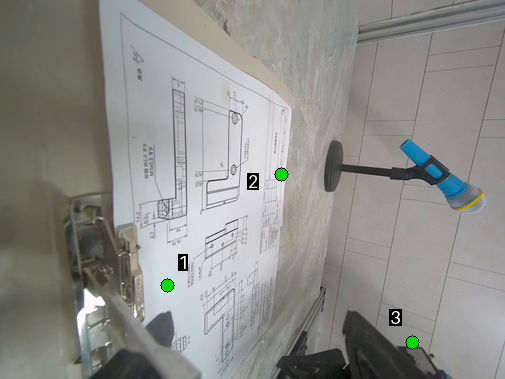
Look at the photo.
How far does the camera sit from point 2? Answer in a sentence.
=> The distance from the camera to point 2 is 27.2 centimetres.
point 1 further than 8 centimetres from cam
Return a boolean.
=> true
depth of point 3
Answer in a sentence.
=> From the lens, point 3 is about 56.6 centimetres away.
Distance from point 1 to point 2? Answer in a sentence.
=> In the real scene, point 2 and point 1 are separated by 17.9 centimetres, point to point.
